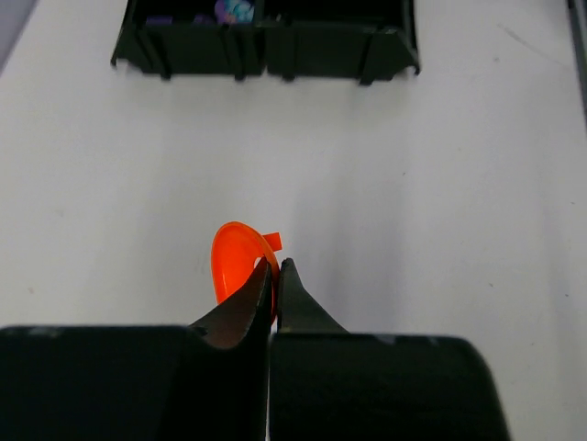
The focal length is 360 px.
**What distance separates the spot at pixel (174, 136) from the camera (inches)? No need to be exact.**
The estimated depth of the spot at pixel (174, 136) from the camera is 16 in.

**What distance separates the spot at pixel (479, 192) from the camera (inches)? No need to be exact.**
The estimated depth of the spot at pixel (479, 192) from the camera is 14 in.

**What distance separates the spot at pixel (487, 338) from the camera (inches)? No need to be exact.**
The estimated depth of the spot at pixel (487, 338) from the camera is 13 in.

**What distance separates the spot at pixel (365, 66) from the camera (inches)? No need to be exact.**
The estimated depth of the spot at pixel (365, 66) from the camera is 15 in.

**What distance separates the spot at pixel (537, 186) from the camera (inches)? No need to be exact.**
The estimated depth of the spot at pixel (537, 186) from the camera is 14 in.

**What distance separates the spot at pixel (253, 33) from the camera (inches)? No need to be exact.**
The estimated depth of the spot at pixel (253, 33) from the camera is 14 in.

